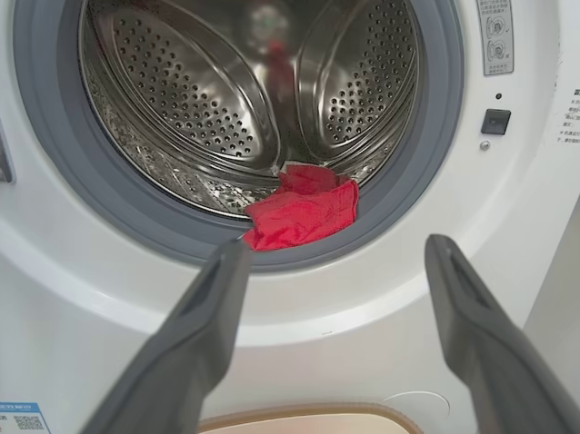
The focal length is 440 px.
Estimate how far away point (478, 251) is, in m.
0.43
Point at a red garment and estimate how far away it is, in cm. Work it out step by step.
Position in the image: (304, 212)
Opposite edges: (247, 212), (358, 194)
Span in pixels = sqrt((358 - 247)**2 + (212 - 194)**2) = 112 px
Actual span ~ 11.5 cm
Distance from the camera = focal length * actual span / span in pixels = 440 * 11.5 / 112 = 45.2 cm
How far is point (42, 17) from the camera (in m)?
0.29
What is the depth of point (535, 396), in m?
0.06
